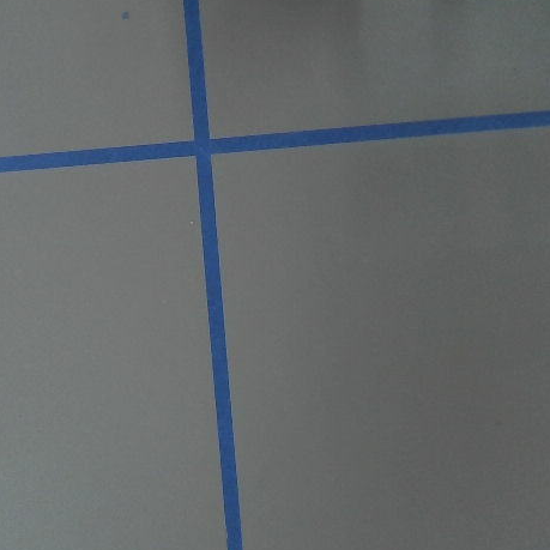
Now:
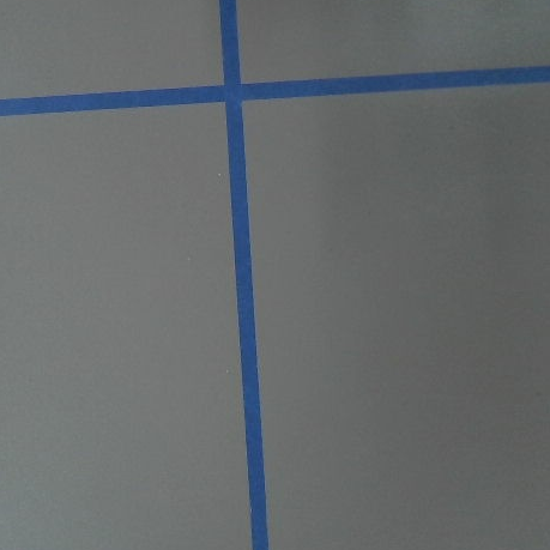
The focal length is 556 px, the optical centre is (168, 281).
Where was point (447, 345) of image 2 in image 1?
[410, 378]
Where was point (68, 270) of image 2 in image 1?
[54, 313]
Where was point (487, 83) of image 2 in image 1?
[440, 132]
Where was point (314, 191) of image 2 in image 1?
[280, 236]
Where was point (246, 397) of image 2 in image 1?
[221, 429]
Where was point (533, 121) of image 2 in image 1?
[485, 166]
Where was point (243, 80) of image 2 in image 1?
[212, 136]
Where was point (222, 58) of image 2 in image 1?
[191, 115]
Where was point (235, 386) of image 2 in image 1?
[210, 419]
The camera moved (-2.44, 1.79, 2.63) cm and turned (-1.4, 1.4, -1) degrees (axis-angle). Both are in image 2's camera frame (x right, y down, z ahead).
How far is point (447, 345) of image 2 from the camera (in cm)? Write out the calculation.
Match in image 1: (410, 378)
Lens distortion: small
Corrected for the turn = (410, 378) rotated by (1.4, -1.4, 1) degrees = (391, 367)
Shift in x = 391 - 447 = -56 px
Pixels from centre = 391 - 168 = 223 px
Depth = (focal length × move right - pixels from centre × move ahead) / shift = (556 × (-2.44) - 223 × 2.63) / (-56) = (-1356.64 - 586.49) / (-56) = -1943.13 / (-56) = 34.7 cm
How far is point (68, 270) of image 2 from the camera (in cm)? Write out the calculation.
Match in image 1: (54, 313)
Lens distortion: small
Corrected for the turn = (54, 313) rotated by (1.4, -1.4, 1) degrees = (39, 297)
Shift in x = 39 - 68 = -29 px
Pixels from centre = 39 - 168 = -129 px
Depth = (focal length × move right - pixels from centre × move ahead) / shift = (556 × (-2.44) - (-129) × 2.63) / (-29) = (-1356.64 - (-339.27)) / (-29) = -1017.37 / (-29) = 35.1 cm
